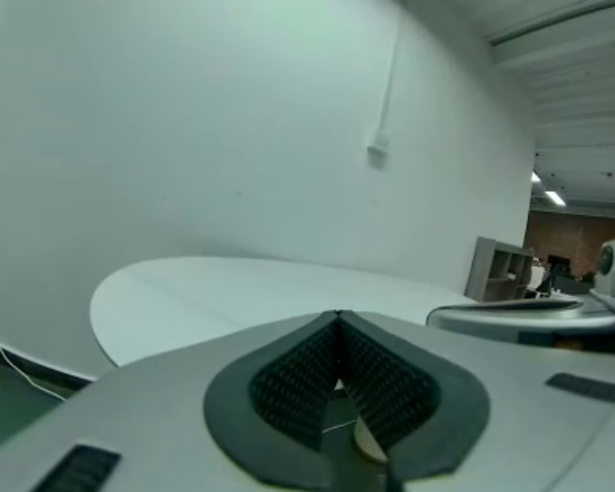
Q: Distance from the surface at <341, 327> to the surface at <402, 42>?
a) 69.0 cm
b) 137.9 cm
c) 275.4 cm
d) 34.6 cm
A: b
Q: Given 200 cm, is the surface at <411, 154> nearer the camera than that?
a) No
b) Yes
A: b
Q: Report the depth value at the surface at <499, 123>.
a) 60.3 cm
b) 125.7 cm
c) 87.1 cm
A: b
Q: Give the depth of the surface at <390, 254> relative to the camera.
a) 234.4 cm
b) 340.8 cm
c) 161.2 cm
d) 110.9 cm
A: d
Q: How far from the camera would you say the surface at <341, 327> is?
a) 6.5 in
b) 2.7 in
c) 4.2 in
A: c
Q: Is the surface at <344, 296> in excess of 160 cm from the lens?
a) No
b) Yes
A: a
